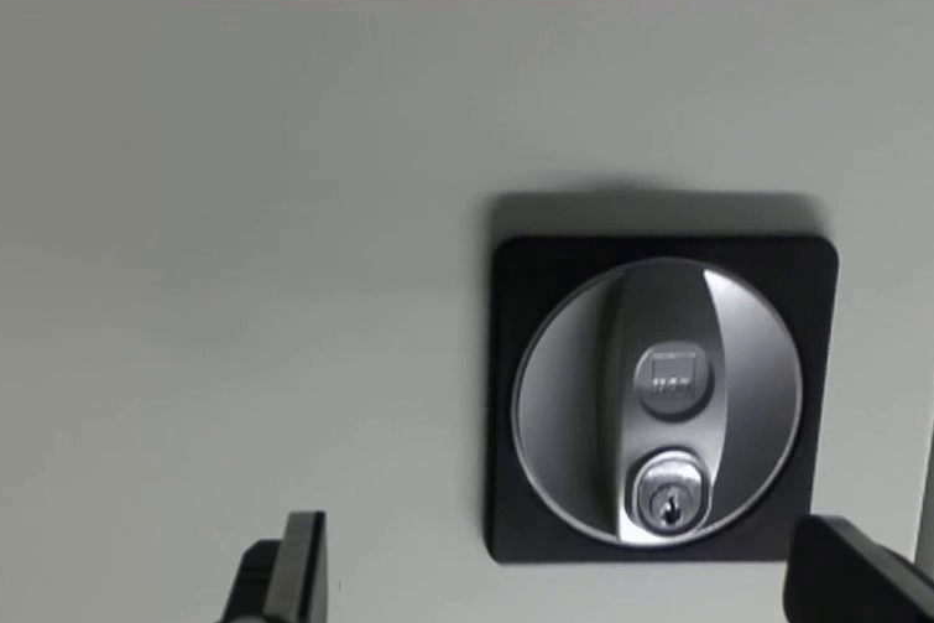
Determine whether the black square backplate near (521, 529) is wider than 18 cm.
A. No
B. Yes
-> A. No
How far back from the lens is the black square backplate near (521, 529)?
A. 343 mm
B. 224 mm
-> B. 224 mm
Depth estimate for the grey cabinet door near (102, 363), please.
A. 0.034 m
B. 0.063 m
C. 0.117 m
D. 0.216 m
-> D. 0.216 m
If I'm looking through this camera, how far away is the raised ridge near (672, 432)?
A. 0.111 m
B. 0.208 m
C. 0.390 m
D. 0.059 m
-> B. 0.208 m
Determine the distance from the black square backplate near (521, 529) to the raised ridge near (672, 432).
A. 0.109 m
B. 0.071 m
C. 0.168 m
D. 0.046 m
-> D. 0.046 m
